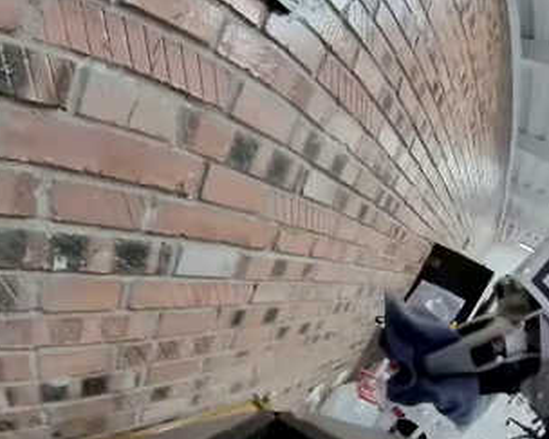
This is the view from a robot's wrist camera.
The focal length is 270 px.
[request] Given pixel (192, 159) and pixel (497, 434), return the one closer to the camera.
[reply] pixel (192, 159)
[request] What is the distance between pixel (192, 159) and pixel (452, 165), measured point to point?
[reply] 1.117 metres
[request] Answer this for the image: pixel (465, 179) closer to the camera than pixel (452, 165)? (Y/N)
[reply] N
